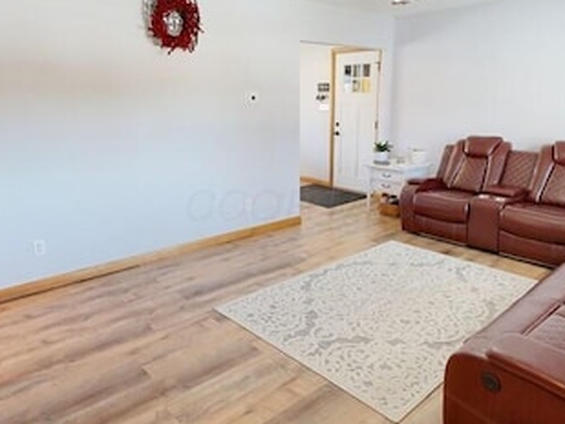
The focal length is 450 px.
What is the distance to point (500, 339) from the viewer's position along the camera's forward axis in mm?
1632

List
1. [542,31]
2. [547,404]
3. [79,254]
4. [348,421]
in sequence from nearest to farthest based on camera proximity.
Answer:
[547,404] → [348,421] → [79,254] → [542,31]

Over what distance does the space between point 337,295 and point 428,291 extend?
0.68m

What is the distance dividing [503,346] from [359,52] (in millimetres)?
5021

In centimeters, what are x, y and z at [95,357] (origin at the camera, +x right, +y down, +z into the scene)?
(-103, 81, 258)

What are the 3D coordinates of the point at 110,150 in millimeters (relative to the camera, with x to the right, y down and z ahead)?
(-1346, -489, 3595)

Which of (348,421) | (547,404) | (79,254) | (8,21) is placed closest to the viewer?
(547,404)

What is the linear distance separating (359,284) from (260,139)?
6.12 feet

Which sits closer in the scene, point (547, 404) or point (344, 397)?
point (547, 404)

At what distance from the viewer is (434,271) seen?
12.0 feet

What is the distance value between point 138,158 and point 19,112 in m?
0.90

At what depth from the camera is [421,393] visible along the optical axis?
7.17 ft

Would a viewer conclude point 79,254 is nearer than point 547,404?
No

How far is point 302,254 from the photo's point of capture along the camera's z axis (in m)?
4.12

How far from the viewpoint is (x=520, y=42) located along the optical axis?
4.44 m

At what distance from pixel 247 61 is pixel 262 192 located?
4.30 feet

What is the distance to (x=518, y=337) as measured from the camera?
5.28 ft

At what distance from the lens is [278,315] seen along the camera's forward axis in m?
2.98

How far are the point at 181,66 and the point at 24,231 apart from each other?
69.8 inches

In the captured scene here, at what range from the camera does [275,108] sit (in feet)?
14.9

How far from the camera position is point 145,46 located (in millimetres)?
3585

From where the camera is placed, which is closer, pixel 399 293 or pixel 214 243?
pixel 399 293

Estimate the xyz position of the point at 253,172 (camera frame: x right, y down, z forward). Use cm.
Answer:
(-28, -40, 455)
